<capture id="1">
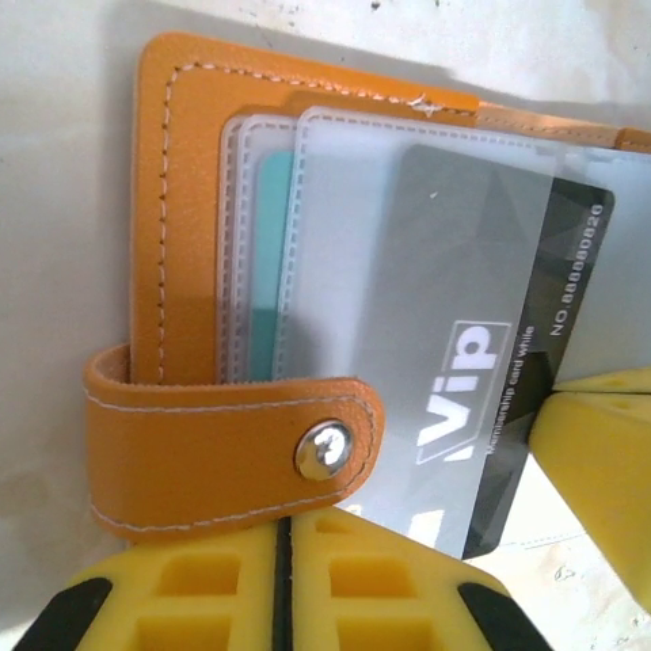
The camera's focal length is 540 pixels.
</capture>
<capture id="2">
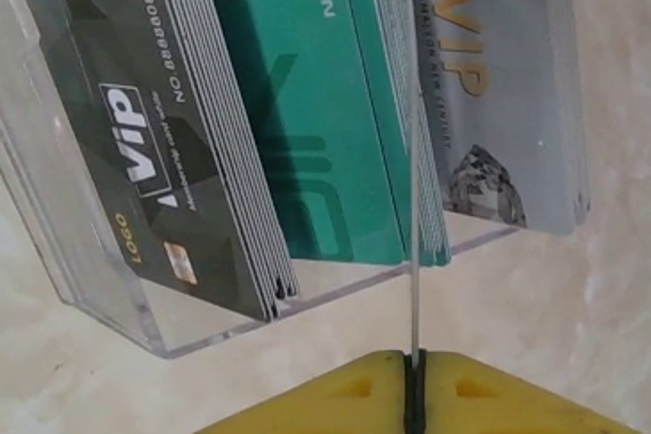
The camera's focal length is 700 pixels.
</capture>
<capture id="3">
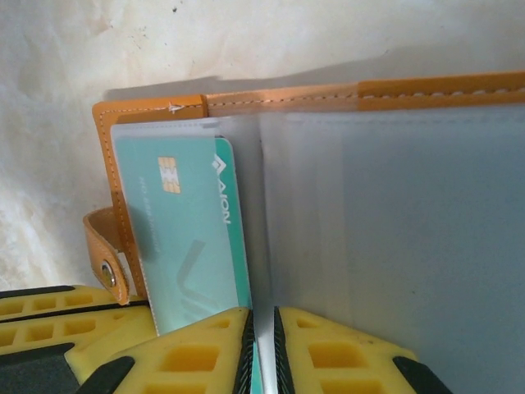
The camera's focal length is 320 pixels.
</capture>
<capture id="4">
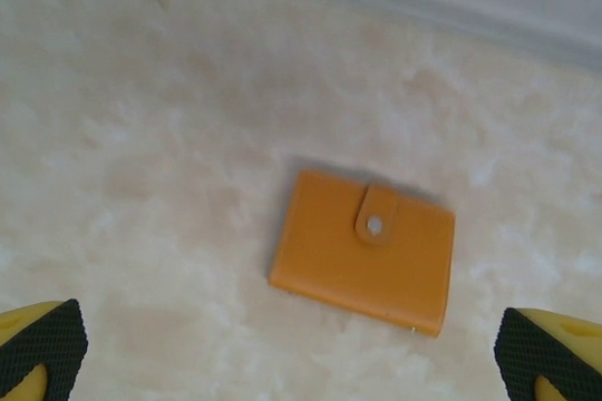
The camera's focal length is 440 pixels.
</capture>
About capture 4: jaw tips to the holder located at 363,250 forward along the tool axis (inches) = 5.7
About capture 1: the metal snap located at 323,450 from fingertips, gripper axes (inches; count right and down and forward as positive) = (0.2, -0.9, -0.4)
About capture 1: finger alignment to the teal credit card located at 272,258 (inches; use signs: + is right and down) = (-0.1, -1.9)
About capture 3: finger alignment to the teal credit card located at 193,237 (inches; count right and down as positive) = (-0.8, -0.8)
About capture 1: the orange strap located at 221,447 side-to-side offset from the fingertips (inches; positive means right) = -0.3
